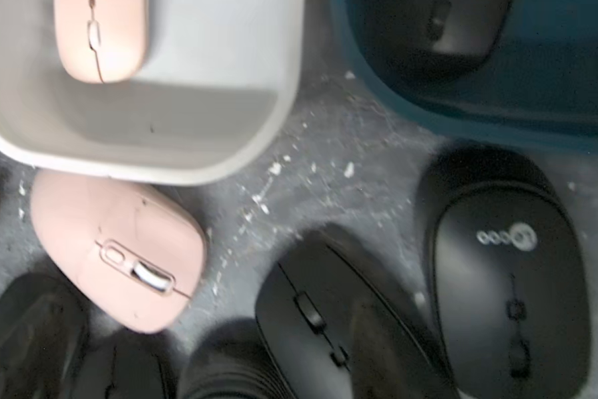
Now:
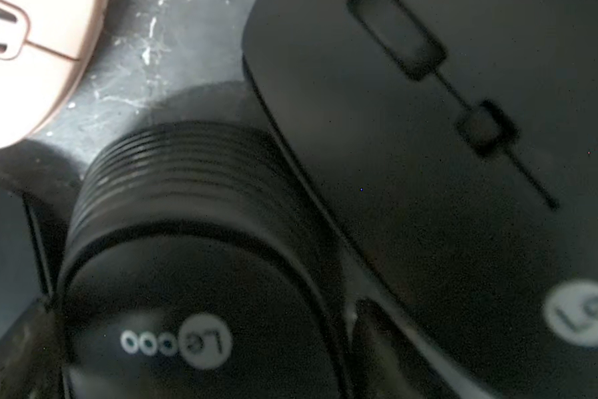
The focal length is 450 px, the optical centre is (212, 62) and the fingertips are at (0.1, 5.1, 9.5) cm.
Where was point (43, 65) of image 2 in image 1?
[177, 299]
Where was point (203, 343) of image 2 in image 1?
out of view
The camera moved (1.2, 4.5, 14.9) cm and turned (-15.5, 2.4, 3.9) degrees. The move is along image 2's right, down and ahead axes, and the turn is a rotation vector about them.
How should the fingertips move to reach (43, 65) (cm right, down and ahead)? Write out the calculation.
Same point in image 1: (177, 299)
Lens distortion: small
Corrected for the turn = (177, 299) rotated by (15.5, -2.4, -3.9) degrees = (173, 163)
Disparity in x = 173 - 43 = 130 px
Pixels from centre = 173 - 212 = -39 px
Depth = (focal length × move right - pixels from centre × move ahead) / disparity = (450 × 1.2 - (-39) × 14.9) / 130 = (540 - (-581.1)) / 130 = 1121.1 / 130 = 8.6 cm
Right of the camera = (x - centre x) × depth / focal length = (43 - 212) × 8.6 / 450 = -3.2 cm
Down from the camera = (y - centre y) × depth / focal length = (65 - 62) × 8.6 / 450 = 0.1 cm
From the fingertips = (right, down, depth) - fingertips = (-3.2, 0.1, 8.6) - (0.1, 5.1, 9.5) = (-3.3, -5.0, -0.9) cm
Would the fingertips close on that exact spot? no
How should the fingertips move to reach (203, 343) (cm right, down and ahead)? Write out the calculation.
Same point in image 1: out of view, so can't triangulate
Depth by eye ≈ 7.8 cm
Right of the camera ≈ -0.1 cm
Down from the camera ≈ 4.5 cm
From the fingertips = (right, down, depth) - fingertips = (-0.1, 4.5, 7.8) - (0.1, 5.1, 9.5) = (-0.2, -0.6, -1.7) cm
Would the fingertips close on that exact spot? maybe
